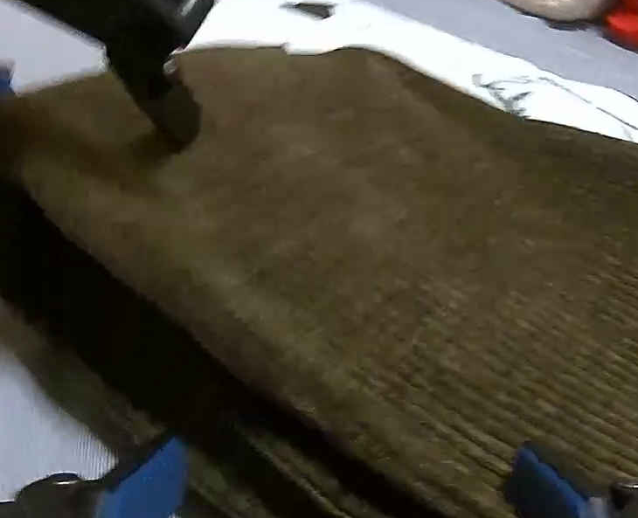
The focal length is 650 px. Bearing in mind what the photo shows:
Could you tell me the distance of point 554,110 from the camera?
21.46 inches

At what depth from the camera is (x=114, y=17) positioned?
0.17m

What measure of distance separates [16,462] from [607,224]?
0.24m

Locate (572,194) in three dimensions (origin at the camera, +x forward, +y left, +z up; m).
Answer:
(0.263, -0.107, 0.028)

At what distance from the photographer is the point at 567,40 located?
0.78 m

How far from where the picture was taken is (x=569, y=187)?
0.877 feet

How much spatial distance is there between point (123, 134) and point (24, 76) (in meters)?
0.32

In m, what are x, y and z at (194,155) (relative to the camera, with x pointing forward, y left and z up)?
(0.218, 0.042, 0.035)

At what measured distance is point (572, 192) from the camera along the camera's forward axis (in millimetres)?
265

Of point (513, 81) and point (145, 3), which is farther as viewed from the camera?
point (513, 81)

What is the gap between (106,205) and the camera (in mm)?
182

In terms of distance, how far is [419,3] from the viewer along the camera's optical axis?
0.78m

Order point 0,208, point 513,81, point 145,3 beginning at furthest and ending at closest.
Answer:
point 513,81
point 0,208
point 145,3

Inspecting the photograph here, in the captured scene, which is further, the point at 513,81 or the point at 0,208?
the point at 513,81

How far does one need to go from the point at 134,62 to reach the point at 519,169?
6.64 inches

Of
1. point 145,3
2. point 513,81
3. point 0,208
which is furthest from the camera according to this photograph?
point 513,81

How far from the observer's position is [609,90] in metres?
0.64

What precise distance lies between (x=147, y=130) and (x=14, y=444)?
0.395ft

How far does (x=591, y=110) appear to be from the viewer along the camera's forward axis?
22.51 inches

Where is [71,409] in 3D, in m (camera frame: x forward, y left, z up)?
(0.226, 0.092, -0.054)
